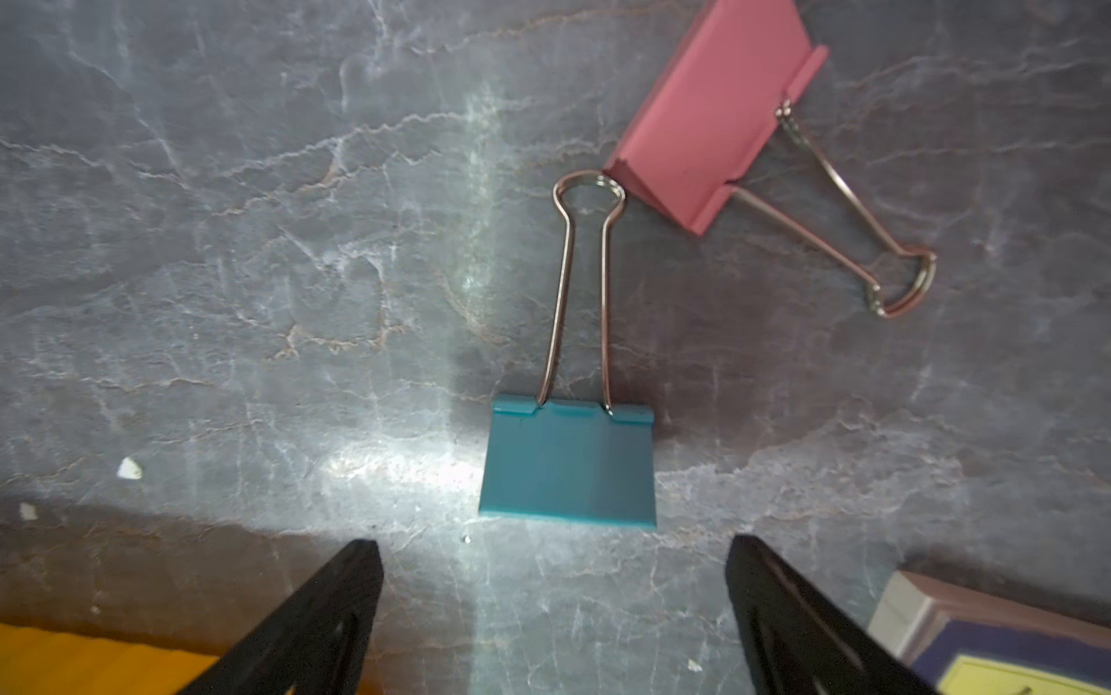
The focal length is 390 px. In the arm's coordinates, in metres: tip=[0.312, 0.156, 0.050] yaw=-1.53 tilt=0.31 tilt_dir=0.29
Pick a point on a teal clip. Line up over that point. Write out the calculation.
Teal clip: at (569, 452)
Going straight down, the gripper lands at: (555, 521)
Gap right in the picture ≈ 0.003 m
Gap up in the picture ≈ 0.015 m
Picture right, in the arm's axes = (cos(yaw), sin(yaw)) = (cos(-1.53), sin(-1.53)) = (0.041, -0.999)
Picture up, in the arm's axes = (-sin(yaw), cos(yaw)) = (0.999, 0.041)
Move = gap right * picture right + gap up * picture up = 0.003 * (0.041, -0.999) + 0.015 * (0.999, 0.041) = (0.015, -0.002) m
Target = tip + move = (0.312, 0.156) + (0.015, -0.002) = (0.327, 0.154) m
Distance to move = sqrt(0.015^2 + (-0.002)^2) = 0.015 m
Lined up before moving (within 0.02 m)? 0.015 < 0.02, so yes
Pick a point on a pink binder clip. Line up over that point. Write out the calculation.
Pink binder clip: at (746, 61)
Going straight down, the gripper lands at: (555, 521)
Gap right in the picture ≈ 0.044 m
Gap up in the picture ≈ 0.112 m
Picture right, in the arm's axes = (cos(yaw), sin(yaw)) = (cos(-1.53), sin(-1.53)) = (0.041, -0.999)
Picture up, in the arm's axes = (-sin(yaw), cos(yaw)) = (0.999, 0.041)
Move = gap right * picture right + gap up * picture up = 0.044 * (0.041, -0.999) + 0.112 * (0.999, 0.041) = (0.114, -0.039) m
Target = tip + move = (0.312, 0.156) + (0.114, -0.039) = (0.426, 0.117) m
Distance to move = sqrt(0.114^2 + (-0.039)^2) = 0.120 m
Lined up before moving (within 0.02 m)? 0.120 >= 0.02, so no
